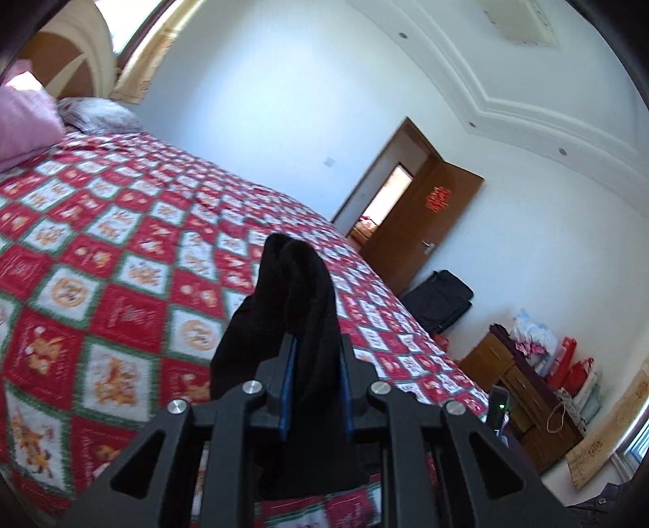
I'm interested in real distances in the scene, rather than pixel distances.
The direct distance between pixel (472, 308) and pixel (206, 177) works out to 2.462 m.
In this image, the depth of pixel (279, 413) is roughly 0.069 m.
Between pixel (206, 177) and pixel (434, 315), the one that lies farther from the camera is pixel (434, 315).
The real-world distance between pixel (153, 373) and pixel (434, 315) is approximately 2.440 m.
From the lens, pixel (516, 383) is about 1.140 m away.
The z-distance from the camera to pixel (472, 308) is 2.115 m.
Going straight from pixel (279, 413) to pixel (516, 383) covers 1.843 m.
